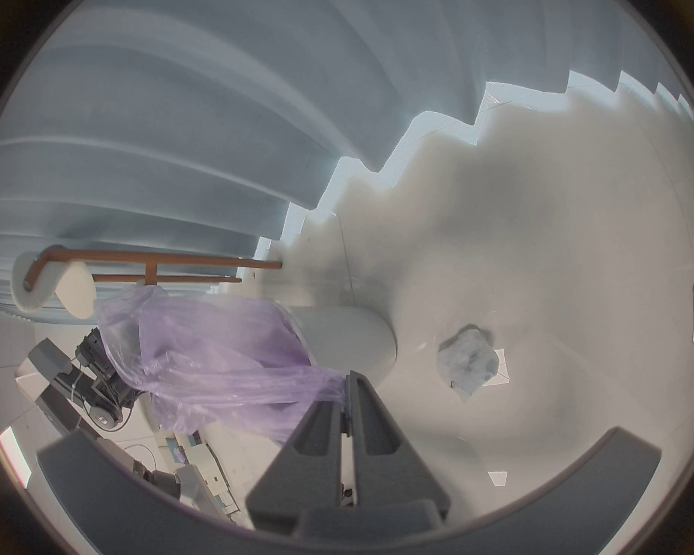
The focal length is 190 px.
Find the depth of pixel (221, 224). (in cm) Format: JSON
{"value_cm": 45.6}
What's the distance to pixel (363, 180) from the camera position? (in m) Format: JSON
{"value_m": 0.450}
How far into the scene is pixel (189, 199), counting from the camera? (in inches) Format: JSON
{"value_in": 14.3}
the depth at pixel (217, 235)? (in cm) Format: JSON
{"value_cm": 47.8}
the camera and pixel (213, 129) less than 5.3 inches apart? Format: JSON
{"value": false}
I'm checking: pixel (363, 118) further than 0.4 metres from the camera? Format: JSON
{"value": false}
